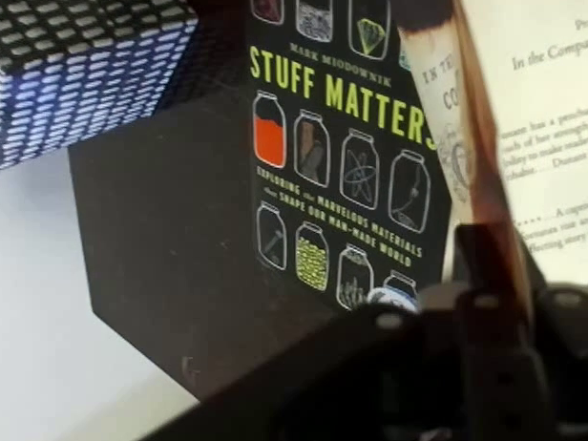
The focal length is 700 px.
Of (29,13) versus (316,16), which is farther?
(29,13)

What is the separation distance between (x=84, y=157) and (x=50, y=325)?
1.787 ft

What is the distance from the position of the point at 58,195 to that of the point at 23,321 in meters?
0.205

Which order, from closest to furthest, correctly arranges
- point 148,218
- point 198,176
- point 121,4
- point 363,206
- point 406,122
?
point 406,122, point 363,206, point 121,4, point 198,176, point 148,218

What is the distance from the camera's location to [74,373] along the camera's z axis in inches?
48.24

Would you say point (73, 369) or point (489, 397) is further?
point (73, 369)

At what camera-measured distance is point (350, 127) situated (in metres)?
0.365

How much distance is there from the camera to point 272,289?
0.530 metres

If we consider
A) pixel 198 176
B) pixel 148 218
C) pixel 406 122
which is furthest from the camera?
pixel 148 218

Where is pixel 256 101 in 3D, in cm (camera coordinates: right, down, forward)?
(-2.2, -7.0, 41.1)

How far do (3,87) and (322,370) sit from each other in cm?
34.1

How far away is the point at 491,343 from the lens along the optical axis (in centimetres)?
10.6

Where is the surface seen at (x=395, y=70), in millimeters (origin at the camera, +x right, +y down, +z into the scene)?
(49, -72, 327)

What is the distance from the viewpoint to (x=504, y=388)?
0.308 ft

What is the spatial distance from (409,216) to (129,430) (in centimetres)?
120.8

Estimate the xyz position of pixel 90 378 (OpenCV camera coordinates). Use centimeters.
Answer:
(-34.7, 27.1, 126.4)

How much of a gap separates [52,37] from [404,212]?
218 mm

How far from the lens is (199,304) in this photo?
24.26 inches

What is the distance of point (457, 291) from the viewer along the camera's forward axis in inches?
5.54

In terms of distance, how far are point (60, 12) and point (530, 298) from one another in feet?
1.177

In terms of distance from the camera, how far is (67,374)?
1212mm

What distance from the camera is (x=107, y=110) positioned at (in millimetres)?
493

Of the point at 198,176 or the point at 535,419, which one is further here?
the point at 198,176
